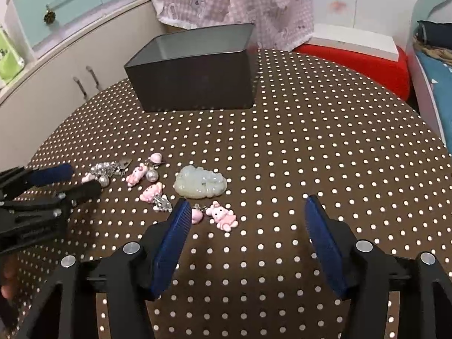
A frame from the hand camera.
### What would you say the width of the jade pendant is? I need it in cm.
Approx. 2.7 centimetres

